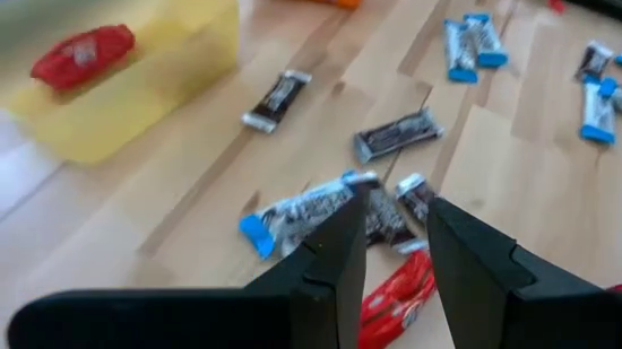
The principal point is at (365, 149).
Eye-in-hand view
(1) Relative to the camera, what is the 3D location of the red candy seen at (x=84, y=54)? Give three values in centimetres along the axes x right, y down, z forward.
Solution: (-24.1, -8.1, 31.0)
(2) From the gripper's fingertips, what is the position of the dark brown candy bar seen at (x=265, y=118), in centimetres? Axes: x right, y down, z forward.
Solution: (-9.7, -4.6, 20.8)
